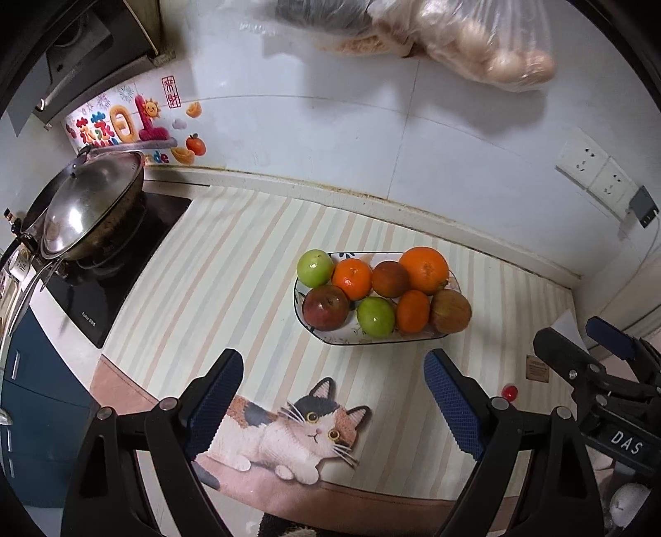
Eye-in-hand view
Question: Less than 100 cm from the camera: is that where point x=454, y=249 is? Return a boolean.
Answer: True

Question: Need depth of point x=394, y=79 from the camera. A rough figure will do.
Answer: 27 cm

Question: Less than 14 cm from the camera: is that where point x=314, y=466 is? Return a boolean.
Answer: False

Question: How far does the camera sit from point x=362, y=303? A rough figure will do.
Answer: 36 cm

Question: Depth of point x=234, y=413 from the viewer? A rough figure will do.
Answer: 31 cm

Question: So how far is point x=175, y=99 from point x=282, y=215? A rough figure will do.
Answer: 36 cm

Question: How far from the camera would you say point x=175, y=99 is? A rough figure will do.
Answer: 35 cm

